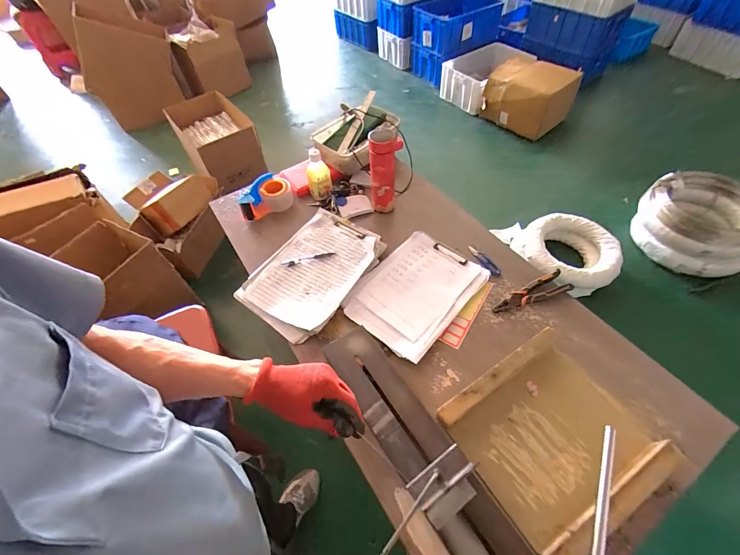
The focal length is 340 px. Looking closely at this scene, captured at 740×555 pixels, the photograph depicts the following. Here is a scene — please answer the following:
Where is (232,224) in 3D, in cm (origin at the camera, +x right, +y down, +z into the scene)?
(-40.5, -15.5, 98.8)

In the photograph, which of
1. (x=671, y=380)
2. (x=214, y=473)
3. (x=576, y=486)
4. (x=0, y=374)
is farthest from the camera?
(x=671, y=380)

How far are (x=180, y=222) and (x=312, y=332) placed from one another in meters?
1.186

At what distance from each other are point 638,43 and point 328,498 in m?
2.704

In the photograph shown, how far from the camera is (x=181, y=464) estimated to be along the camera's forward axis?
28.2 cm

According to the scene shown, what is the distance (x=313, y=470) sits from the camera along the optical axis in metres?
1.134

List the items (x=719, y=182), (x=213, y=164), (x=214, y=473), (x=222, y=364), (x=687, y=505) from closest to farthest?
1. (x=214, y=473)
2. (x=222, y=364)
3. (x=687, y=505)
4. (x=719, y=182)
5. (x=213, y=164)

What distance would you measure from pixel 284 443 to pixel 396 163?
1.004 meters

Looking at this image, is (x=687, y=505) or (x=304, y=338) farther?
(x=687, y=505)

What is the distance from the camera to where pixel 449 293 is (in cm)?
77.1

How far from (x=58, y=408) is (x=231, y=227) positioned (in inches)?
32.89

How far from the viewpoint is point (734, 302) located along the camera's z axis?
1.297 m

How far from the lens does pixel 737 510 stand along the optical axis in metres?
1.100

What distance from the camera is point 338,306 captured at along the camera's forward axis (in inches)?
29.84

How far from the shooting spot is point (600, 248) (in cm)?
140.6

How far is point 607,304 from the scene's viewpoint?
1.584m

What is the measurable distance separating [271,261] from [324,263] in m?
0.137

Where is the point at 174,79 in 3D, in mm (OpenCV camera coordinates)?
(-1254, -1267, 2153)

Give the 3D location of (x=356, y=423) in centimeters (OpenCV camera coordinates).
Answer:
(-1.7, 18.0, 41.6)

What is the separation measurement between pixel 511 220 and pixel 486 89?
696 mm

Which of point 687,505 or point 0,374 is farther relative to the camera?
point 687,505

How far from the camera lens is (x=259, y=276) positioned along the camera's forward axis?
0.814 m

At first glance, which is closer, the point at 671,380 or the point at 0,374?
the point at 0,374
